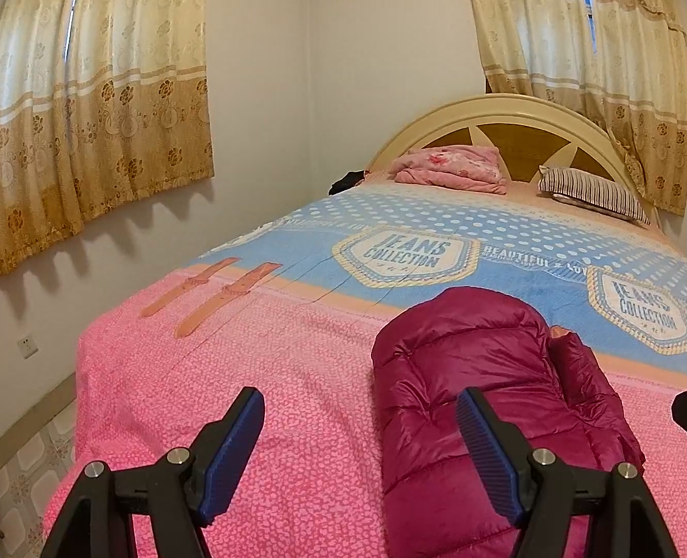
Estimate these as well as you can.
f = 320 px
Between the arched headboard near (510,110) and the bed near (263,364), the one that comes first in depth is the bed.
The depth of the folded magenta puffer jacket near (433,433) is twenty-two centimetres.
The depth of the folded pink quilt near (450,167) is one hundred thirty-nine centimetres.
